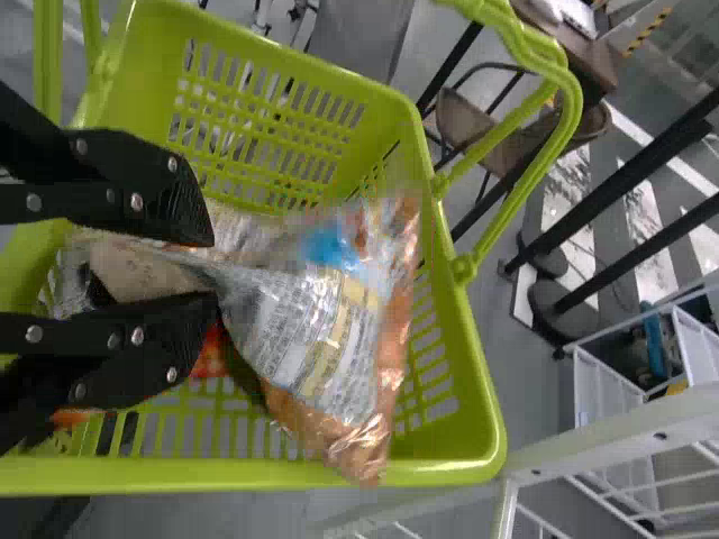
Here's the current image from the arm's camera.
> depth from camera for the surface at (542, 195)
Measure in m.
2.7
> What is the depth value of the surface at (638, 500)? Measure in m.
1.5
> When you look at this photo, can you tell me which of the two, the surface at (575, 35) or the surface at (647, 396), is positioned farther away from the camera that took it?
surface at (647, 396)
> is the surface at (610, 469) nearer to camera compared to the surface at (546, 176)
yes
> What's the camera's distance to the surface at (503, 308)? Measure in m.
1.9
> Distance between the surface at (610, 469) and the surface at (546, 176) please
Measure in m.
1.9
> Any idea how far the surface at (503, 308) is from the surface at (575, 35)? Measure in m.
1.2
